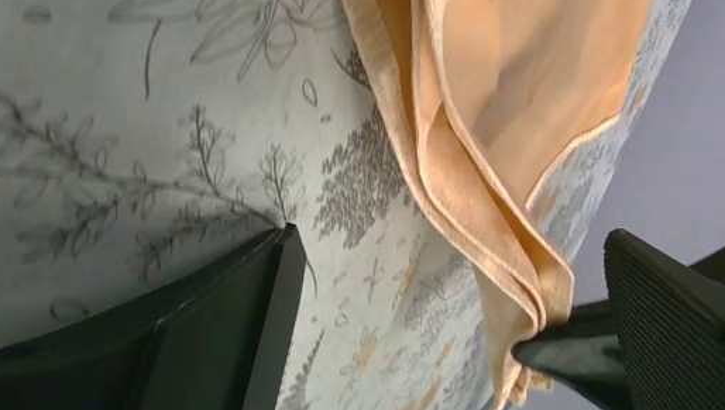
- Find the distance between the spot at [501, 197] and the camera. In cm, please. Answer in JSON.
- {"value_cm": 18.1}
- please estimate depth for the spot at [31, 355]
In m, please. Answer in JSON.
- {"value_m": 0.077}
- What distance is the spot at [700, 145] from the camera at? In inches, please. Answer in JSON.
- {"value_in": 28.7}
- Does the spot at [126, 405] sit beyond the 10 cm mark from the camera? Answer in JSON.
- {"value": false}
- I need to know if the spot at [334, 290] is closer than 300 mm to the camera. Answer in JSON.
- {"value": true}
